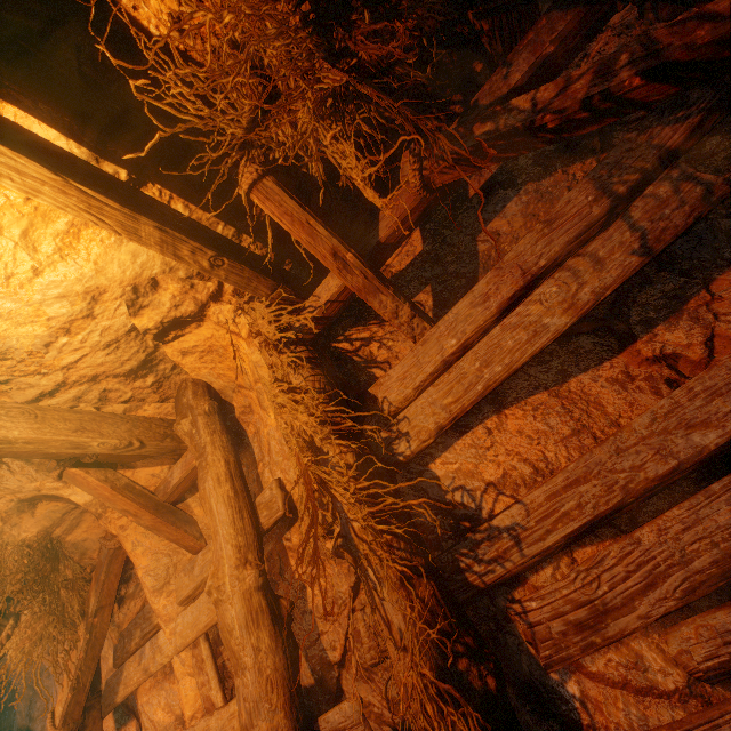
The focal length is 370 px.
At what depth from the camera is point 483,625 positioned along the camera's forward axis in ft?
5.72

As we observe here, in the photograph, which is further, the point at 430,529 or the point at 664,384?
the point at 430,529

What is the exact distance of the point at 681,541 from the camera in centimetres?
130

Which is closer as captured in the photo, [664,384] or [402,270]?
[664,384]

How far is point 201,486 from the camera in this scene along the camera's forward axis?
8.61ft

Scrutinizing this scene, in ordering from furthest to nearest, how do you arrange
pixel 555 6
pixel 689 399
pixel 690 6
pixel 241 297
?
pixel 241 297
pixel 555 6
pixel 690 6
pixel 689 399

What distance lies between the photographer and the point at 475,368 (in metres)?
1.90

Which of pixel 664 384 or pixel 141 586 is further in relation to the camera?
pixel 141 586

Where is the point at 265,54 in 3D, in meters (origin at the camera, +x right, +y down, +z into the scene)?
(-0.46, -1.44, 1.69)

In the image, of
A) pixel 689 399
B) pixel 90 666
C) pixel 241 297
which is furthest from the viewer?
pixel 90 666

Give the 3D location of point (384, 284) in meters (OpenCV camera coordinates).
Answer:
(0.11, -0.47, 2.12)

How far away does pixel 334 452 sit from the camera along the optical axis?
1921mm

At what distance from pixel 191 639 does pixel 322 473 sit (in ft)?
7.08

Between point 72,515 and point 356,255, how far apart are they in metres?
3.64

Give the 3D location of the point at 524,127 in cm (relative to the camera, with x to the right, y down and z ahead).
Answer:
(69, -103, 157)

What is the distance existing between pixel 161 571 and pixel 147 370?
168 cm

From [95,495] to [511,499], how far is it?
10.2 ft

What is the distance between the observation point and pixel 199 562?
2898mm

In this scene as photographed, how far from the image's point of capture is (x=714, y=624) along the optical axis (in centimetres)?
122

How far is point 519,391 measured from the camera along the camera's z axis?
77.7 inches

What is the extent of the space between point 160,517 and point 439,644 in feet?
8.28

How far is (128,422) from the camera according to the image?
2.87m

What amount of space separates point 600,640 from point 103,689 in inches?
170
